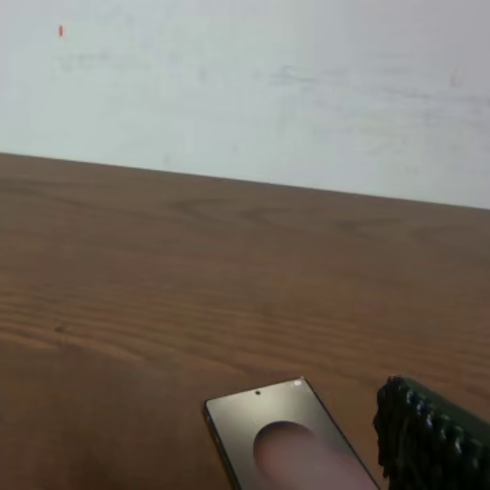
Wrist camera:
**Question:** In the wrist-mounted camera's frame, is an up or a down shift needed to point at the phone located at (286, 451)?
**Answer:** Nudge it down.

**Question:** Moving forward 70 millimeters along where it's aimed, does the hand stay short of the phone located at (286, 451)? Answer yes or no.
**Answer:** yes

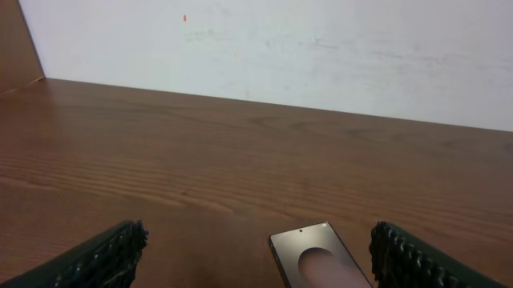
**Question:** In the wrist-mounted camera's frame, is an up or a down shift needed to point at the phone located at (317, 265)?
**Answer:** Nudge it down.

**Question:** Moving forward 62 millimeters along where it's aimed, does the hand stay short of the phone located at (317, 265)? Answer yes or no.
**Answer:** yes

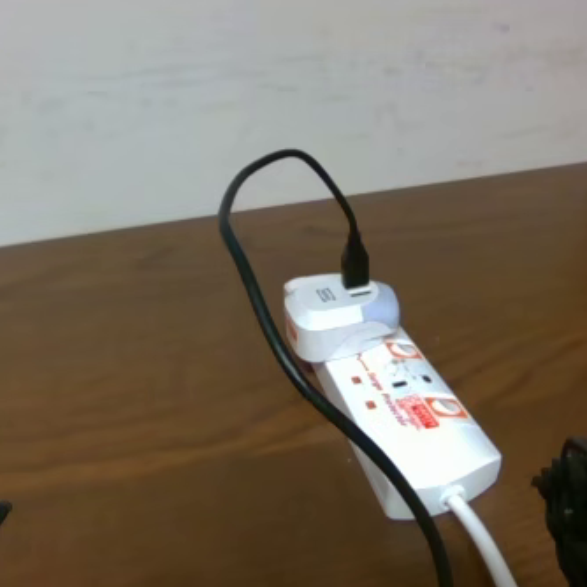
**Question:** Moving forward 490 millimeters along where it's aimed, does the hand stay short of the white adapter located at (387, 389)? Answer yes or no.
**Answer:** no

